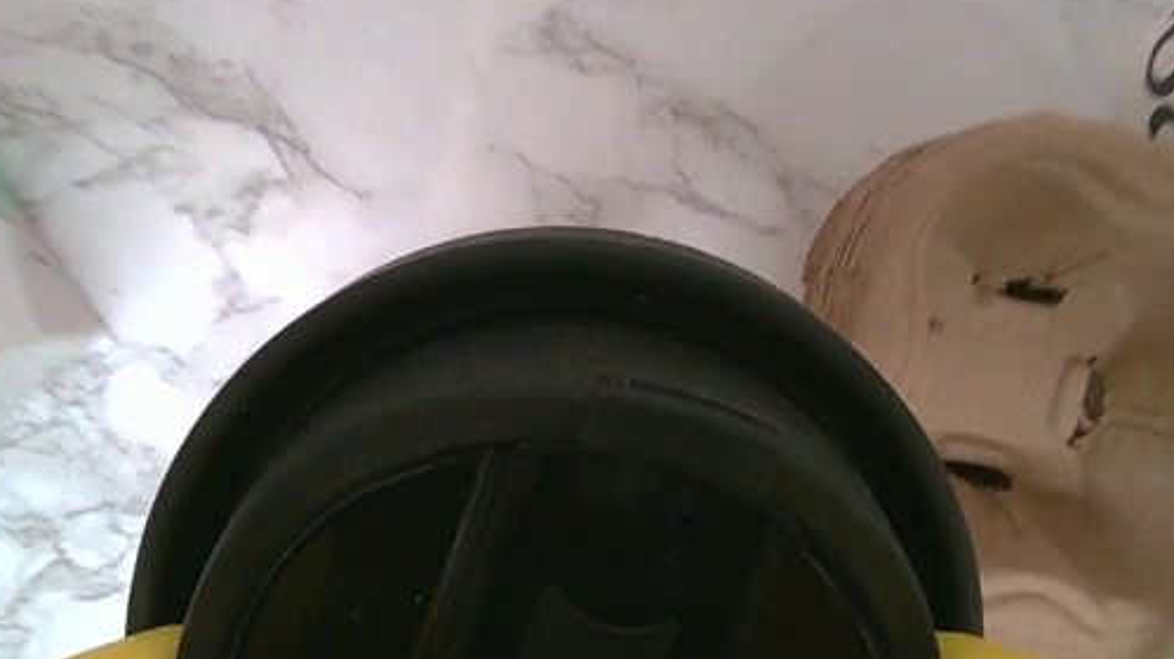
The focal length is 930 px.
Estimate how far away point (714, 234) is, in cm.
25.4
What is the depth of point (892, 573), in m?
0.08
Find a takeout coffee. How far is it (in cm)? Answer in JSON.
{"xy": [551, 629], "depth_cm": 7.7}
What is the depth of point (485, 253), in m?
0.09
